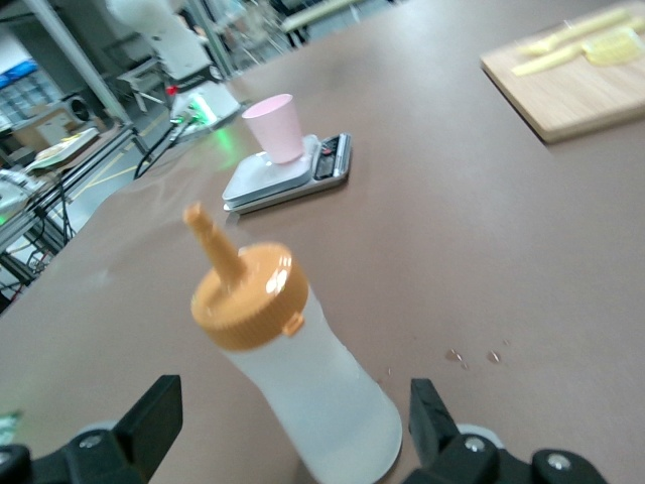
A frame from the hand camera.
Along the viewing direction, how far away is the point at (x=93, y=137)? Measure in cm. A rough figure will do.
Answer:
~192 centimetres.
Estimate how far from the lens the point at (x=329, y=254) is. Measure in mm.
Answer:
~441 millimetres.
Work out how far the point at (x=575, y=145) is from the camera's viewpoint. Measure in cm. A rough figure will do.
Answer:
~42 centimetres.
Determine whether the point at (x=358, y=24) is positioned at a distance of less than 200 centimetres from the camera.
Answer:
Yes.
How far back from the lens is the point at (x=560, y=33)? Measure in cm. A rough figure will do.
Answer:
~62 centimetres.
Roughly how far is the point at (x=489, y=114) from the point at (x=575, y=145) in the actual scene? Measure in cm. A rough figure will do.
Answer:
~15 centimetres.
